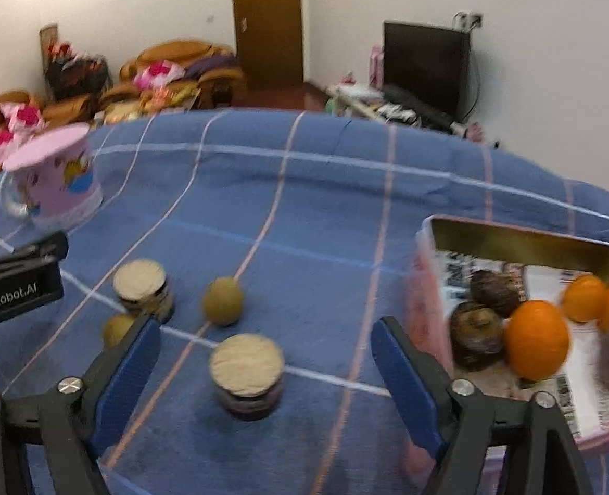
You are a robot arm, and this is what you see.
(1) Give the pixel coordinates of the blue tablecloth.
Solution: (x=312, y=214)
